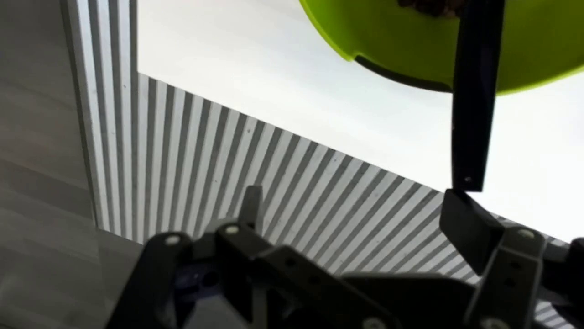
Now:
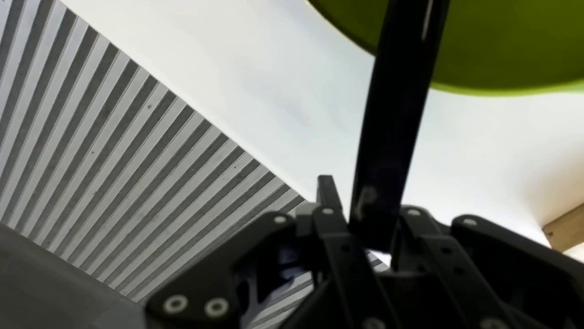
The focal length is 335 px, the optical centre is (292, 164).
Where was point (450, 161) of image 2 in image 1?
[528, 119]
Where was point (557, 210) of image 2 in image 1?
out of view
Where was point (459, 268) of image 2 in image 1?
on the gripper
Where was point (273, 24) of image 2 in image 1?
[349, 67]
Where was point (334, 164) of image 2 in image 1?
[425, 148]
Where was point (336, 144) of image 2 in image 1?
[422, 133]
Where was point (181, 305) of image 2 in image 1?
on the gripper
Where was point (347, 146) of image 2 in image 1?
[432, 132]
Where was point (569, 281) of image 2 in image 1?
on the gripper
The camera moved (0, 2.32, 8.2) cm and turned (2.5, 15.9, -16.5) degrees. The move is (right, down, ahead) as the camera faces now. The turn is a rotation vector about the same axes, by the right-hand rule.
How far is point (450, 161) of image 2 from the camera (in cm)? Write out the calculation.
Same point in image 1: (528, 119)
Lens distortion: small
Corrected for the turn = (528, 119) rotated by (-2.5, -15.9, 16.5) degrees = (410, 186)
Parallax in x = 410 - 450 = -40 px
Pixels from centre = 410 - 292 = 118 px
Depth = (focal length * move right - pixels from centre * move ahead) / parallax = (335 * 0 - 118 * 8.2) / (-40) = (0 - 967.6) / (-40) = -967.6 / (-40) = 24.2 cm
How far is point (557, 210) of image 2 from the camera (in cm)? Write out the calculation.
Same point in image 1: out of view, so can't triangulate
Depth by eye ~ 24.9 cm
